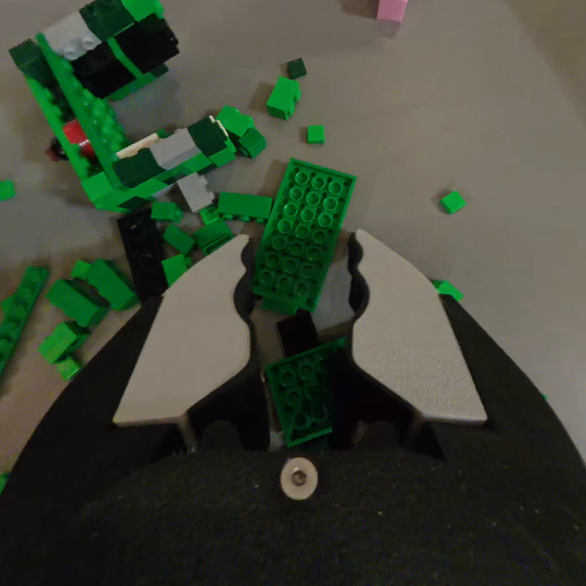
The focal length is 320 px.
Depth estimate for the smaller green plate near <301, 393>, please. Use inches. 5.4 inches
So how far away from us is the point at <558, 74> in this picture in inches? 5.3 inches
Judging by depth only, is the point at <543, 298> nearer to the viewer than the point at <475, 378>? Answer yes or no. no
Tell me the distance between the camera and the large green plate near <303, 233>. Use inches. 5.5 inches
